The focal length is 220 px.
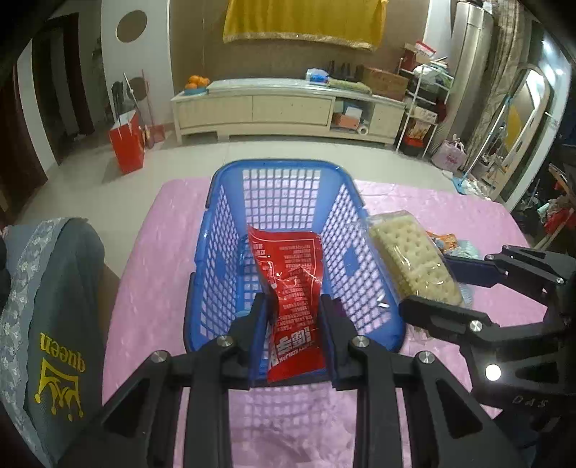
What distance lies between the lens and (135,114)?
1106mm

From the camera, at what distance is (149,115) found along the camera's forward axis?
133.0 cm

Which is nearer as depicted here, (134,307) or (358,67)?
(134,307)

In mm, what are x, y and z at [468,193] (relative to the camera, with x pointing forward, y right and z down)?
(1319, 1429, -394)

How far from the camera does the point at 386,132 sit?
1.433m

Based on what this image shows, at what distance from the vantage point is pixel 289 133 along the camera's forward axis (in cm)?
139.0

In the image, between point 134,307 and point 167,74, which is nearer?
point 134,307

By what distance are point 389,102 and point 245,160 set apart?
151.4cm

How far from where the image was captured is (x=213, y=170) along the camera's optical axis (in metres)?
1.173

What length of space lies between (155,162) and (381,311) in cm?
160.6

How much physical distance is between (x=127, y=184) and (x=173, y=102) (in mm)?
628

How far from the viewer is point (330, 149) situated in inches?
55.02

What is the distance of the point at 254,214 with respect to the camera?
33.9 cm

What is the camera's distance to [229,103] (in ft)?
3.885

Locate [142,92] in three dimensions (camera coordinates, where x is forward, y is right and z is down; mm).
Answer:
(1152, -1185, -1197)

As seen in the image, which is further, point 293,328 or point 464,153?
point 464,153

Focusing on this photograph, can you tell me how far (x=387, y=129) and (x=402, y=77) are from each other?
0.454 metres

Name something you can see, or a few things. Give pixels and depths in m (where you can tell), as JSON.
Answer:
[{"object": "red foil snack packet", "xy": [292, 288], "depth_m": 0.125}, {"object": "blue plastic lattice basket", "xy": [288, 230]}]
